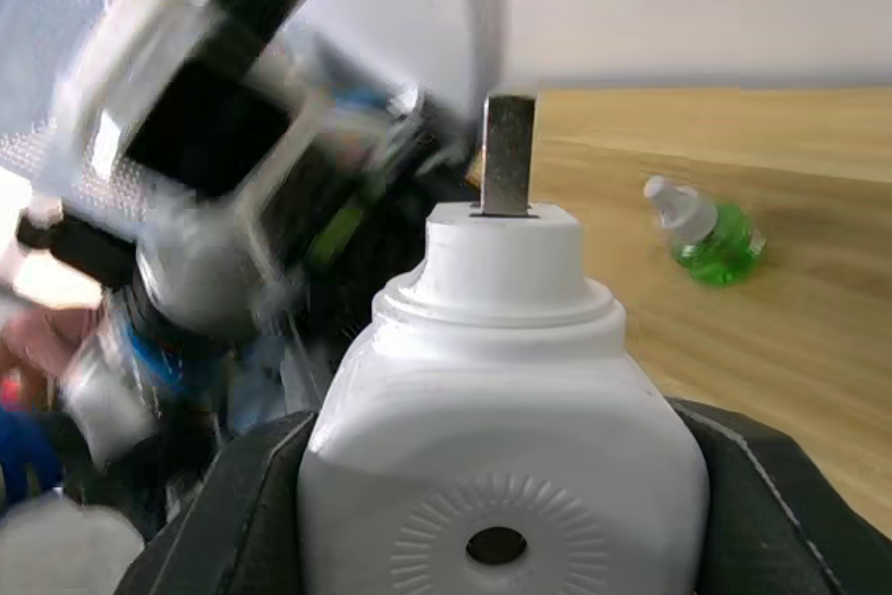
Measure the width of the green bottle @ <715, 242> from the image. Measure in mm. 38 mm
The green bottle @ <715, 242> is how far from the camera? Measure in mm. 344 mm
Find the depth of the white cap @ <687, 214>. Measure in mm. 333 mm
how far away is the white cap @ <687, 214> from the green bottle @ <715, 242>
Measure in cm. 2.7 cm
